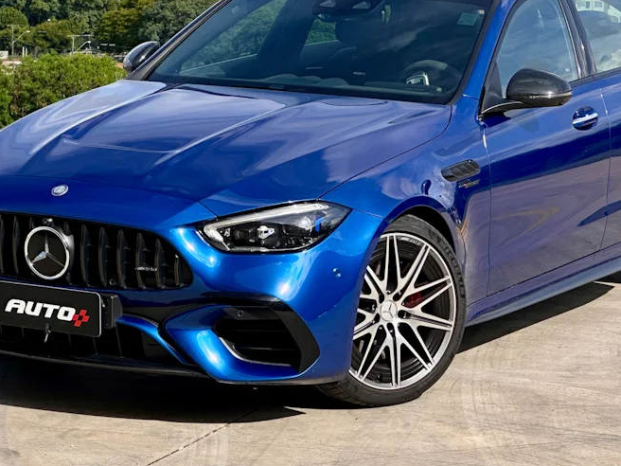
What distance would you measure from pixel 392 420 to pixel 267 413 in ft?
1.37

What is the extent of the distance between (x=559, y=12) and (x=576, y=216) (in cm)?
88

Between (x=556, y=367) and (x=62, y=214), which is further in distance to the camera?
(x=556, y=367)

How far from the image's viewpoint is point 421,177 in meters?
5.15

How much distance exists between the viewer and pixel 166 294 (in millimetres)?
4697

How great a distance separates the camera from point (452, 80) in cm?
563

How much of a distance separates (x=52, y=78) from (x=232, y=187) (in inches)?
1932

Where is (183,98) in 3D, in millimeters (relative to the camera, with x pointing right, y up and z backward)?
(-477, 502, -5728)

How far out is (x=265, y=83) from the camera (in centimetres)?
588

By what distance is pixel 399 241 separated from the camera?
16.6ft

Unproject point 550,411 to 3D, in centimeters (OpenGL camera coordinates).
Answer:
(82, -61, -515)

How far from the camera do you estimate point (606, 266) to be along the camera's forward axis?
254 inches

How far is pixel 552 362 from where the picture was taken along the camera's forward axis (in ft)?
19.1

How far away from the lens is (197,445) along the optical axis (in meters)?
4.75

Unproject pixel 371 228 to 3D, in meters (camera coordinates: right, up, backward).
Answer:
(0.20, 0.01, -4.88)

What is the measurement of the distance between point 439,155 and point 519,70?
0.64 m

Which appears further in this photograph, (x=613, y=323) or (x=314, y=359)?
(x=613, y=323)

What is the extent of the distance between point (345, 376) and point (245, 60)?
1675mm

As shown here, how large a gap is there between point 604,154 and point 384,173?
147 cm

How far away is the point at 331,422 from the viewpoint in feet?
16.4
